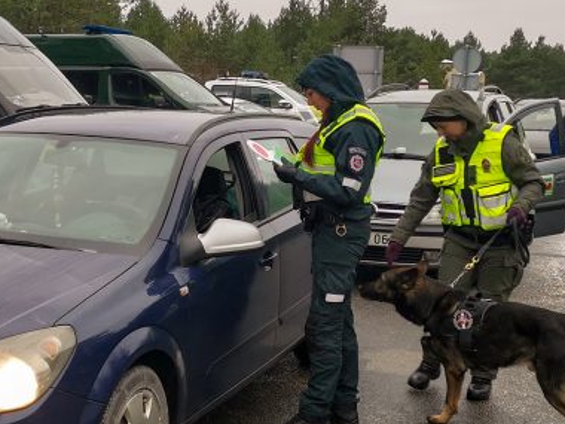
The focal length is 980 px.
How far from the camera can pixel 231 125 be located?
16.5 feet

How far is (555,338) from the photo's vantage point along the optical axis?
4769 millimetres

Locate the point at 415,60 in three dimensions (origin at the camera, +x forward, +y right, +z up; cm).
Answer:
(6006, 777, 898)

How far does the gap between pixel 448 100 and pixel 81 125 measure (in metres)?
1.99

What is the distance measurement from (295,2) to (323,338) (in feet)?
216

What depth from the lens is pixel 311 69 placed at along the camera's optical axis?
4.83 metres

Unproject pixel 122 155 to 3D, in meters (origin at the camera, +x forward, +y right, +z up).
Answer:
(4.46, -0.73, 0.26)

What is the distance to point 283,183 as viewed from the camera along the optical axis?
5428mm

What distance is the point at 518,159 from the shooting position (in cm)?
548

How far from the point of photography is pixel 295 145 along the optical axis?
596cm

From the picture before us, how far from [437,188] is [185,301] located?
88.6 inches

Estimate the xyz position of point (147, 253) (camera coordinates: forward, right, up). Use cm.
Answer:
(387, -54, -17)

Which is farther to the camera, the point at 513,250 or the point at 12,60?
the point at 12,60

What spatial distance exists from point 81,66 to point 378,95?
462 cm

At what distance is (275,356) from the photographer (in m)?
5.14

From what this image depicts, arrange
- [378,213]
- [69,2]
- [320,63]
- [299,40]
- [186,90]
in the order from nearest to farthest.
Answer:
[320,63], [378,213], [186,90], [69,2], [299,40]

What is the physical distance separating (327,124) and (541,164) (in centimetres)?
625

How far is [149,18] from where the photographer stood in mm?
38937

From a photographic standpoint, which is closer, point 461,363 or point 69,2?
point 461,363

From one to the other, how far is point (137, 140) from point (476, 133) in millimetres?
1981

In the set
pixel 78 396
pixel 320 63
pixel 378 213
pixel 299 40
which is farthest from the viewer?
pixel 299 40

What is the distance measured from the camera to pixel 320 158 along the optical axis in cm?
478

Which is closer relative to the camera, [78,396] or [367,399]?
[78,396]
